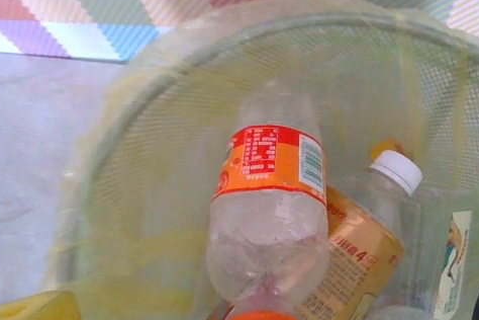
Operator: If this picture were rotated 180 degrees, would the orange-label bottle at [267, 219] end up to the left or right of the white-capped bottle at [387, 192]?
Robot: right
Operator: If the white-capped bottle at [387, 192] and the orange-label bottle at [267, 219] traded places, would the white-capped bottle at [387, 192] then be on the right or left of the orange-label bottle at [267, 219] in the photo?
Robot: left
